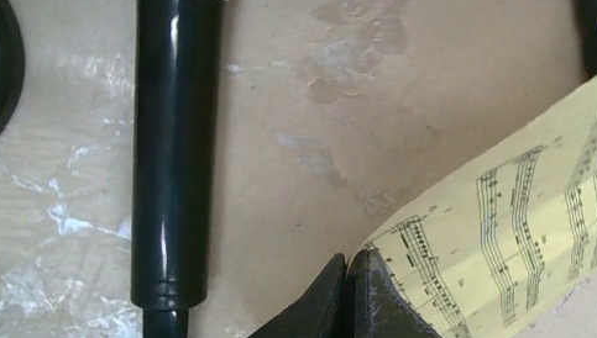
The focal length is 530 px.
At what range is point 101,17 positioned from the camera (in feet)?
0.803

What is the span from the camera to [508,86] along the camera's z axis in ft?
0.878

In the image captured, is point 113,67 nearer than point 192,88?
No

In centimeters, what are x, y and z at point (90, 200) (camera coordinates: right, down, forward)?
(-9.1, 1.4, 25.3)

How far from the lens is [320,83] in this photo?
0.845 ft

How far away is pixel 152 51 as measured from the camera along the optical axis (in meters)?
0.217

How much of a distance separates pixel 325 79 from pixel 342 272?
150 millimetres

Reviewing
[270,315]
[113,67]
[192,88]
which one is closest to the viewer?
[192,88]

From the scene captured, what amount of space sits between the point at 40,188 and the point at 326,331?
0.199 meters

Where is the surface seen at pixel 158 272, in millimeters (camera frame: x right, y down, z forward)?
(-56, 43, 230)

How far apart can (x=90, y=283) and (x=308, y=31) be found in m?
0.152

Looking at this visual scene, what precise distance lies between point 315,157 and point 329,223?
1.34 inches

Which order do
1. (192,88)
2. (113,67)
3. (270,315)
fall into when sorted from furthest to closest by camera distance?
(270,315)
(113,67)
(192,88)

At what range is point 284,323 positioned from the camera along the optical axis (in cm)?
9.3

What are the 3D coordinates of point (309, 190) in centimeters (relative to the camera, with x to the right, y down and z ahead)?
(0.6, 1.1, 26.3)

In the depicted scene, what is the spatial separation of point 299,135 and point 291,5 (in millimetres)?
61

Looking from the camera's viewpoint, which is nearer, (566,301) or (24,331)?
(24,331)

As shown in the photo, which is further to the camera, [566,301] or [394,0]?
[566,301]

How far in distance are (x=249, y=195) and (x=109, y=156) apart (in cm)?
6.3

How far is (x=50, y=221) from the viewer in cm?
25.2

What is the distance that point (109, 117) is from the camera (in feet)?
0.819

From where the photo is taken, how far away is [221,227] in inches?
10.25

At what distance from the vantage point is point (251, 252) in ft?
0.864
